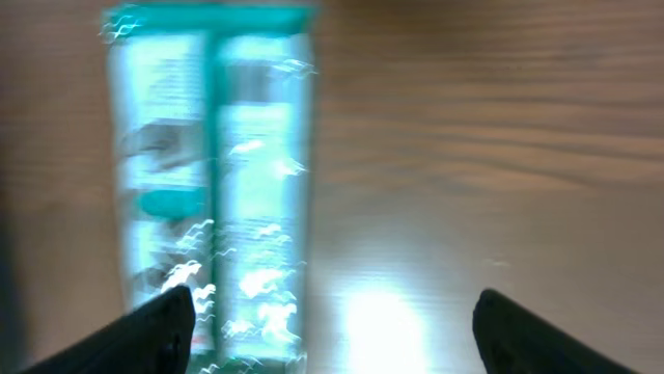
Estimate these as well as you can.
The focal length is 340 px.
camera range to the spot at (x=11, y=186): 0.278 m
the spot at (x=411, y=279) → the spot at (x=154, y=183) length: 0.202 m
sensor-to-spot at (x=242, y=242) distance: 0.248 m
